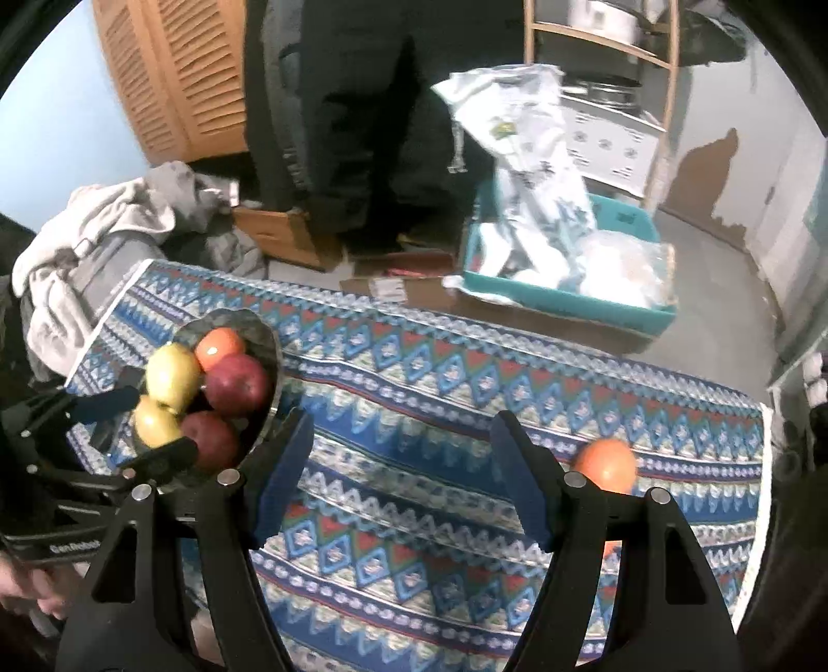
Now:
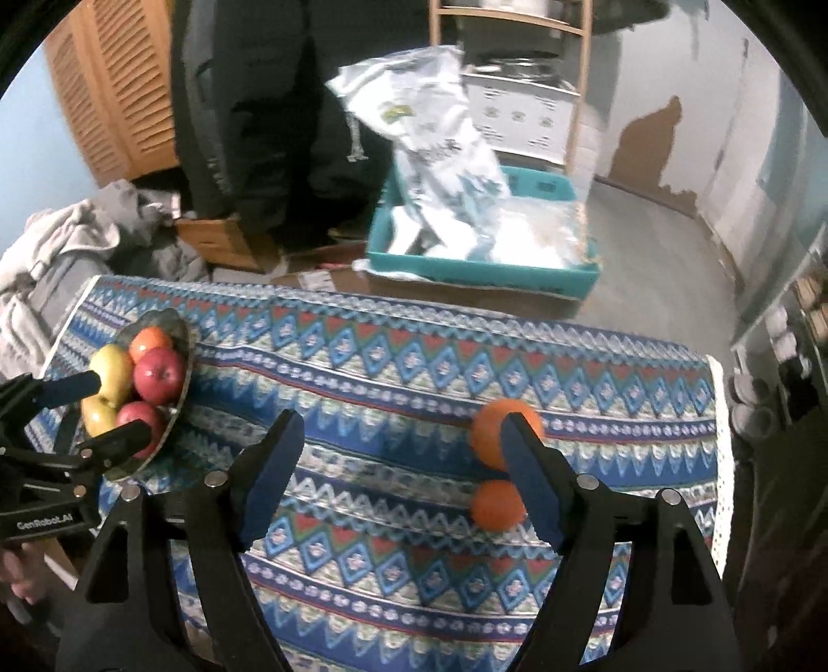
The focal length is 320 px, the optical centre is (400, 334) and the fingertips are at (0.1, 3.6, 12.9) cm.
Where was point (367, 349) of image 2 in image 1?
[476, 378]
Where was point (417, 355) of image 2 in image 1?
[525, 388]
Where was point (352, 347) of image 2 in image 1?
[461, 375]
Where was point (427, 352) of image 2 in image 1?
[534, 386]
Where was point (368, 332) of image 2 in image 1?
[478, 360]
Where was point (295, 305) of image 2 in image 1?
[398, 323]
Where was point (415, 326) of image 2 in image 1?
[525, 359]
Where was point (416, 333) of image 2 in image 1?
[526, 366]
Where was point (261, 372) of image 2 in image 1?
[362, 394]
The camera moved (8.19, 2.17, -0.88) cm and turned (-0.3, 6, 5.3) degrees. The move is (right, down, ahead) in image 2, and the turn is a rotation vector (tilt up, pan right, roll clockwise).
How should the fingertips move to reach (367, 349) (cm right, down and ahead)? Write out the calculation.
Same point in image 1: (476, 378)
Lens distortion: small
With the camera's turn undone = (476, 378) rotated by (0.3, -6, -5.3) degrees = (445, 370)
Parallax in x = 445 − 367 = 78 px
Pixels from centre = 445 − 400 = 45 px
Depth = (focal length × move right − pixels from centre × move ahead) ÷ parallax = (320 × 8.19 − 45 × (-0.88)) ÷ 78 = (2620.8 − (-39.6)) ÷ 78 = 2660.4 ÷ 78 = 34.1 cm
Right of the camera = (x − centre x) × depth ÷ focal length = (367 − 400) × 34.1 ÷ 320 = -3.5 cm
Down from the camera = (y − centre y) × depth ÷ focal length = (349 − 334) × 34.1 ÷ 320 = 1.6 cm
From the fingertips = (right, down, depth) − fingertips = (-3.5, 1.6, 34.1) − (0.1, 3.6, 12.9) = (-3.6, -2.0, 21.2) cm
Is that point where the fingertips would close? no
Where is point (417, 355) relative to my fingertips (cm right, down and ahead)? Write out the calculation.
Same point in image 1: (525, 388)
Lens distortion: too large to triangulate
Estimated depth ≈ 32.7 cm
Right of the camera = (x − centre x) × depth ÷ focal length = (417 − 400) × 32.7 ÷ 320 = 1.7 cm
Down from the camera = (y − centre y) × depth ÷ focal length = (355 − 334) × 32.7 ÷ 320 = 2.1 cm
From the fingertips = (right, down, depth) − fingertips = (1.7, 2.1, 32.7) − (0.1, 3.6, 12.9) = (1.6, -1.5, 19.8) cm
Is that point where the fingertips would close? no
